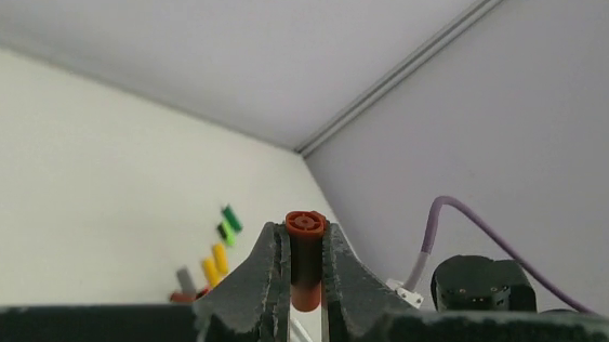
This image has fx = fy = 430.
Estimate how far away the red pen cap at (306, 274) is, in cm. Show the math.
Physical size ~ 3.3 cm
Edges: (306, 211), (306, 311)
Size in pixels = 311 - 211 = 100 px
Depth = focal length * physical size / size in pixels = 430 * 3.3 / 100 = 14.2 cm
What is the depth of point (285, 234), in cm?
12.8
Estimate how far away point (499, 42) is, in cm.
85.2
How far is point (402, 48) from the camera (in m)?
0.89
